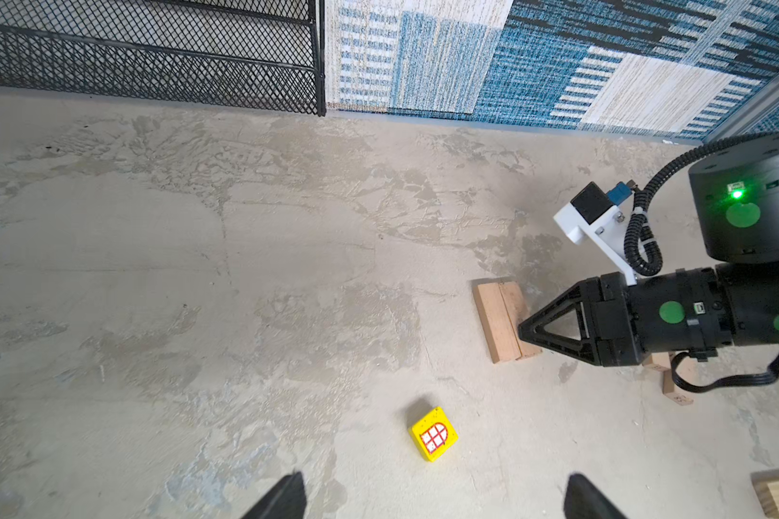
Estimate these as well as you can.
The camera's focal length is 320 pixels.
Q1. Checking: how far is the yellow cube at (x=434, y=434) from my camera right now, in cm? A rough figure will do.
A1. 26 centimetres

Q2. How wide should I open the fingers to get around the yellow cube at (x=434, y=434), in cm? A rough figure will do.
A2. 3 centimetres

